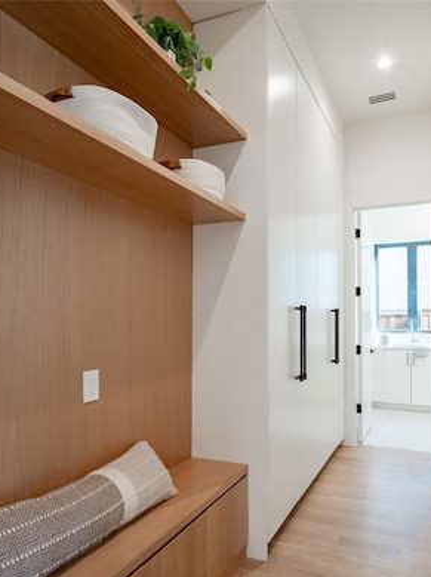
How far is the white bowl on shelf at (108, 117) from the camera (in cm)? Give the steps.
Endpoints: (45, 95), (154, 157)
Actual size ~ 37.8 cm
Size in the image = sqrt((154 - 45)**2 + (157 - 95)**2) = 125 px
Focal length ~ 410 px
Depth = focal length * actual size / size in the image = 410 * 37.8 / 125 = 124.0 cm
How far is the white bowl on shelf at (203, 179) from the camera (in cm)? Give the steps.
Endpoints: (179, 162), (226, 186)
Actual size ~ 23.0 cm
Size in the image = sqrt((226 - 179)**2 + (186 - 162)**2) = 53 px
Depth = focal length * actual size / size in the image = 410 * 23.0 / 53 = 177.9 cm
